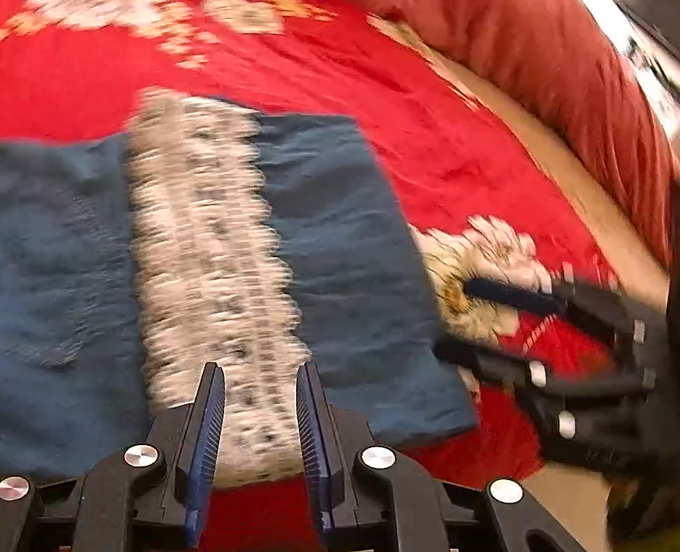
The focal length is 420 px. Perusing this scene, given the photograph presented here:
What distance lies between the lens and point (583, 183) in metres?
0.693

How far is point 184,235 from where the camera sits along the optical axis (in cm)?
17.7

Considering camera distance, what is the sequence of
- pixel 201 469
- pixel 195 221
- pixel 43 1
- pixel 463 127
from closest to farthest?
pixel 201 469, pixel 195 221, pixel 43 1, pixel 463 127

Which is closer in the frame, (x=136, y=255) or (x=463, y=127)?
(x=136, y=255)

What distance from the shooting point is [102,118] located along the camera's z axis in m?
0.228

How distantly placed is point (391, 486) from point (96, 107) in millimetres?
279

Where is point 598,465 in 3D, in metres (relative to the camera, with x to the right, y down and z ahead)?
(0.102, 0.069, 0.126)

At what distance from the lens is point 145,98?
0.204m

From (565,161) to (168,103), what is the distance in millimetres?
750

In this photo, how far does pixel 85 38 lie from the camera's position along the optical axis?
0.911ft

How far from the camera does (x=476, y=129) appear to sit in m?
0.501

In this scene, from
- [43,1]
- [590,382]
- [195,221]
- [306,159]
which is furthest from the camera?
[43,1]

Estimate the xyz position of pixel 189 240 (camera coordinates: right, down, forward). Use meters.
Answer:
(-0.066, -0.016, 0.178)

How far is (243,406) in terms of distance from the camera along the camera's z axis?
153mm

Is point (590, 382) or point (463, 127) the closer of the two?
point (590, 382)

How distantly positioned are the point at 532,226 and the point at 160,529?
0.425m

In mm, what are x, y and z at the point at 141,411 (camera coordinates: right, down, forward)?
(-72, 51, 139)

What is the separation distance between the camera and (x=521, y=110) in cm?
79.4

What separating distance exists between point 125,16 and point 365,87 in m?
0.270

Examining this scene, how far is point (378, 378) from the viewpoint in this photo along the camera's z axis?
0.658 ft

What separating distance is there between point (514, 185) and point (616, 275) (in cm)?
19.5

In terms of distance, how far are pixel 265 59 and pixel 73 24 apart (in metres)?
0.196
